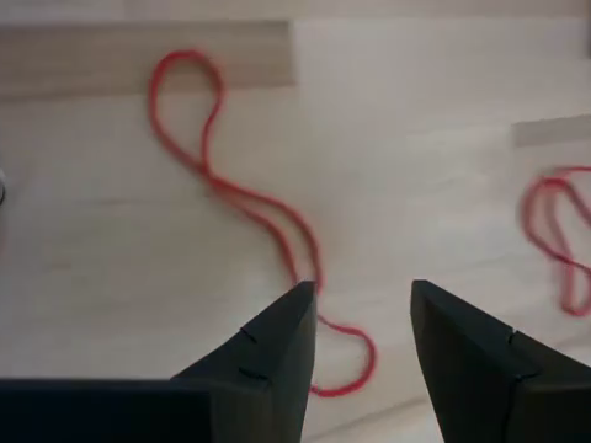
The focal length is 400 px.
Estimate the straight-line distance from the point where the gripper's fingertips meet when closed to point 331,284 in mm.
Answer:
54

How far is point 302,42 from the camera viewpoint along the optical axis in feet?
0.472

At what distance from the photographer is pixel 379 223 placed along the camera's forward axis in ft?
0.532

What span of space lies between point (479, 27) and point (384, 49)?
4.5cm

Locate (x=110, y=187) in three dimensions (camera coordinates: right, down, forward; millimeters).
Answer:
(-61, -11, 137)

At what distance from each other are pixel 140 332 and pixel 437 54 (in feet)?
0.510

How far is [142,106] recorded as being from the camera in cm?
13.6

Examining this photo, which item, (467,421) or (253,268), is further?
(253,268)

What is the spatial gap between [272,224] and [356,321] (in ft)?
0.182

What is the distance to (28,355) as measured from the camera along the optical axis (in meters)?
0.139

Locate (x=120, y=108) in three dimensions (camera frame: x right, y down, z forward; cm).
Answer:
(-5.6, -3.6, 13.4)

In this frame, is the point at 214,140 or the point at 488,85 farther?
the point at 488,85

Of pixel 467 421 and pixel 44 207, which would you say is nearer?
pixel 467 421

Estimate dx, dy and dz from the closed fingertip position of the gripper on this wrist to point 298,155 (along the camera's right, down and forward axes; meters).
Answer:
(-0.018, -0.045, 0.042)

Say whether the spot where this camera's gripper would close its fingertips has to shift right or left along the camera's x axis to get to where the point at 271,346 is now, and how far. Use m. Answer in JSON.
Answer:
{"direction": "left", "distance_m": 0.024}

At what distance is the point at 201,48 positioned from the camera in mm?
137

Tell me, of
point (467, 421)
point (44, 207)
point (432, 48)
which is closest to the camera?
point (467, 421)

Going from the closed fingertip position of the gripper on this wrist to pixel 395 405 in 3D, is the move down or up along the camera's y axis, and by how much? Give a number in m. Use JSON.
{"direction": "down", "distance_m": 0.064}

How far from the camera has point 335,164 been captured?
0.505ft

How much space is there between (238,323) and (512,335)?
0.106 metres

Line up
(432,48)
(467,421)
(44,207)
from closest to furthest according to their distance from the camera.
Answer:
1. (467,421)
2. (44,207)
3. (432,48)

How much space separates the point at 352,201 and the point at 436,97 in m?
0.055

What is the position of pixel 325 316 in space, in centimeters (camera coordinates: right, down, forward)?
(1.3, 3.9, 16.3)

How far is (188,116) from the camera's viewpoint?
13.9cm

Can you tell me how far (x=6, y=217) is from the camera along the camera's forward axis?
132 millimetres

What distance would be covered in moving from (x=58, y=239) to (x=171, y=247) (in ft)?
0.114

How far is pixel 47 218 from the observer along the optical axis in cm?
13.5
